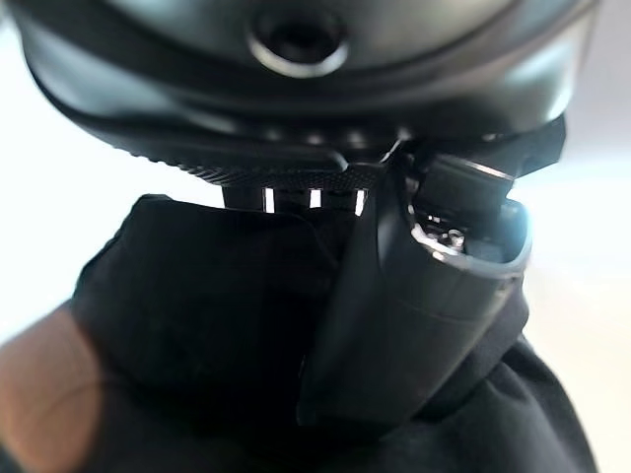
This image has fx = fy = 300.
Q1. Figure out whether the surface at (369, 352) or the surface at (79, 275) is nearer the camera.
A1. The surface at (369, 352)

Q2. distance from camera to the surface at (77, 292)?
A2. Around 9.5 centimetres

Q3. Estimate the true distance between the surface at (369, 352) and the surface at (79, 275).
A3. Around 9.6 centimetres

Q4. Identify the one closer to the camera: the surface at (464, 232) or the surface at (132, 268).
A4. The surface at (464, 232)

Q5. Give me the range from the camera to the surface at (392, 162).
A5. Around 6.5 centimetres

